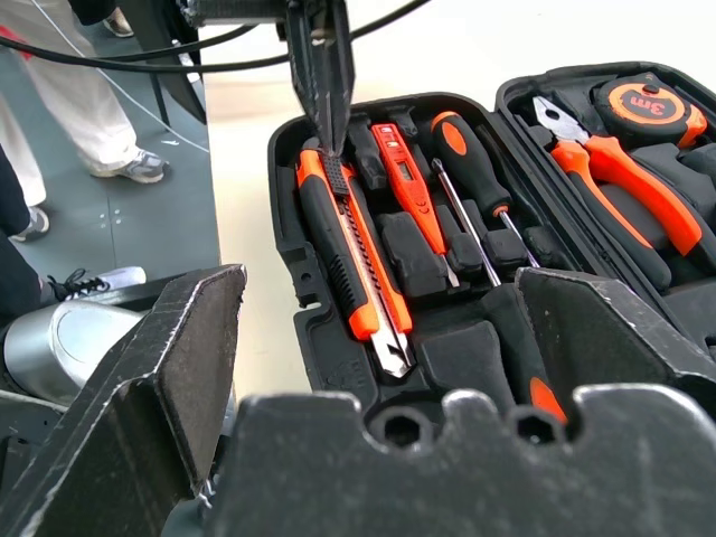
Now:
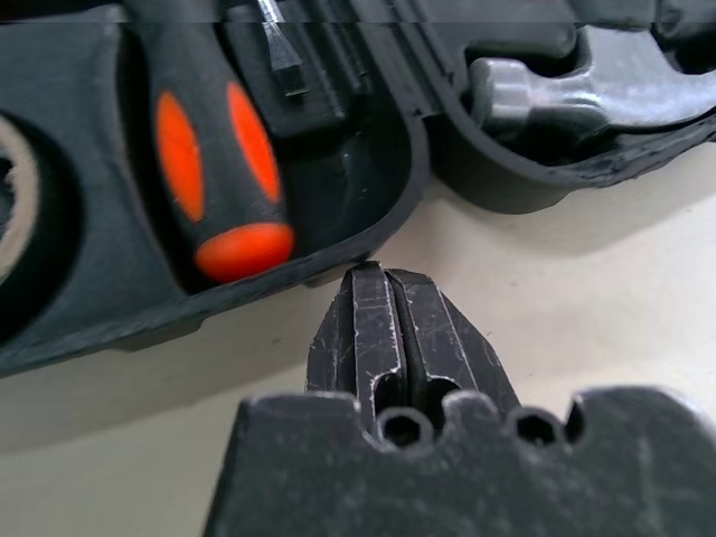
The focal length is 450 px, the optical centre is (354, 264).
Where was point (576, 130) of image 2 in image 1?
out of view
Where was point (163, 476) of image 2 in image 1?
out of view
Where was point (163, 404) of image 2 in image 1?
out of view
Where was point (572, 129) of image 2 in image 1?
out of view
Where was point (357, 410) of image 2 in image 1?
on the gripper
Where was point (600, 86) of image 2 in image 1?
out of view
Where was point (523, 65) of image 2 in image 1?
out of view
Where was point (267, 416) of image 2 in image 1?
on the gripper
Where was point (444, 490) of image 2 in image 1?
on the gripper
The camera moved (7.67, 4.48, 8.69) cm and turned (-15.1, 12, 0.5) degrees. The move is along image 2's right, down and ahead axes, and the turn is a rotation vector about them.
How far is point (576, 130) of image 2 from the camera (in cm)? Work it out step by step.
Match in image 1: out of view, so can't triangulate
Depth ≈ 13.0 cm
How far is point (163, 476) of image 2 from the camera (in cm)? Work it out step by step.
Match in image 1: out of view, so can't triangulate
Depth ≈ 9.7 cm
